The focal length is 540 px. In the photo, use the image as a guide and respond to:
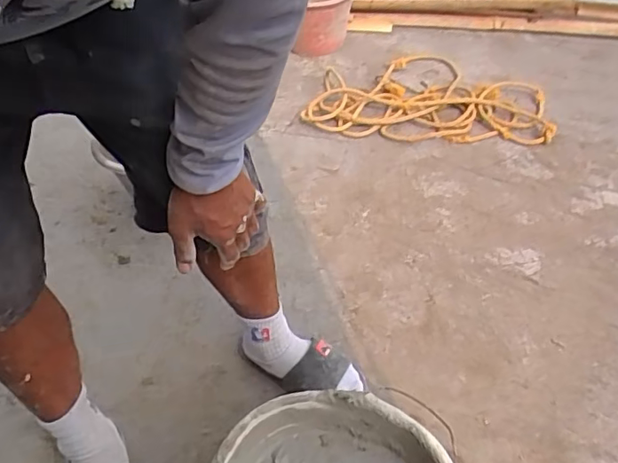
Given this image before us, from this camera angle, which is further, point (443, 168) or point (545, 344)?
point (443, 168)

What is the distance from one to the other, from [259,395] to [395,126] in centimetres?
84.2

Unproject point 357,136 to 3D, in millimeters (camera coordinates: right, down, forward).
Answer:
(131, -258, 1456)

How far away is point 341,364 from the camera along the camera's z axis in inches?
35.69

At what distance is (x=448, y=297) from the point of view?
3.471 ft

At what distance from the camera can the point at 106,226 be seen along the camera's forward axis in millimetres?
1255

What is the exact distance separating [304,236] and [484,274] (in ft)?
1.273

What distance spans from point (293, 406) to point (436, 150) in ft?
2.923

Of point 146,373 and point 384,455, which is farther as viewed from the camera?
point 146,373

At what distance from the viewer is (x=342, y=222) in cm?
124.3

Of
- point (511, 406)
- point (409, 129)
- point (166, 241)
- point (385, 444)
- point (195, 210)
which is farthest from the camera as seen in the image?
point (409, 129)

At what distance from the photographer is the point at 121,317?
1077mm

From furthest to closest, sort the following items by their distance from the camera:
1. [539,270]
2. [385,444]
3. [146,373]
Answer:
[539,270] > [146,373] > [385,444]

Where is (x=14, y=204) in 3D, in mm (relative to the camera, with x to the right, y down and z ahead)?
(-317, -29, 581)

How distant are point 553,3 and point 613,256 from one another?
1.153 metres

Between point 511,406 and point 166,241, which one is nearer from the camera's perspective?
point 511,406

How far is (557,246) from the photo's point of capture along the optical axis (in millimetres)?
1131

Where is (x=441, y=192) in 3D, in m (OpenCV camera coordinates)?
(0.310, -0.092, 1.259)

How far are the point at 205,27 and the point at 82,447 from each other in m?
0.636

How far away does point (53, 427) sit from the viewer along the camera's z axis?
0.747 metres

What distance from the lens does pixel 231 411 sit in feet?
2.999

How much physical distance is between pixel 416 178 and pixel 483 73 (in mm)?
563

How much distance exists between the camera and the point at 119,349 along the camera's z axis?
1025mm
